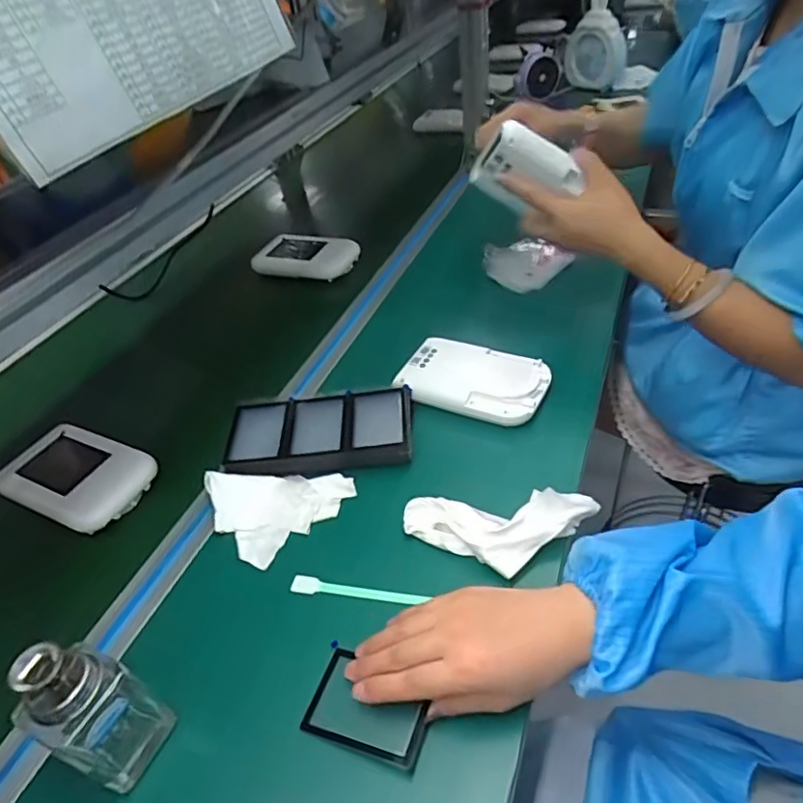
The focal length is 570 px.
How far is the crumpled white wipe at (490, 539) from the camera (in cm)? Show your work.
Edge pixels: (403, 525), (599, 510)
Real size ≈ 16.0 cm
Apparent size = √((599 - 403)² + (525 - 510)²) = 197 px
Distance = focal length × real size / apparent size = 570 × 16.0 / 197 = 46.3 cm
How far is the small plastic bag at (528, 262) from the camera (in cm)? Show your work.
Edge pixels: (485, 272), (575, 255)
Real size ≈ 12.5 cm
Apparent size = √((575 - 485)² + (272 - 255)²) = 92 px
Distance = focal length × real size / apparent size = 570 × 12.5 / 92 = 77.4 cm
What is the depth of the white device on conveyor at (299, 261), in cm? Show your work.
Edge pixels: (254, 254), (356, 262)
Real size ≈ 15.5 cm
Apparent size = √((356 - 254)² + (262 - 254)²) = 102 px
Distance = focal length × real size / apparent size = 570 × 15.5 / 102 = 86.6 cm
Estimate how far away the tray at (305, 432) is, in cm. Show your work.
Edge pixels: (226, 446), (411, 426)
Real size ≈ 18.7 cm
Apparent size = √((411 - 226)² + (446 - 426)²) = 186 px
Distance = focal length × real size / apparent size = 570 × 18.7 / 186 = 57.3 cm
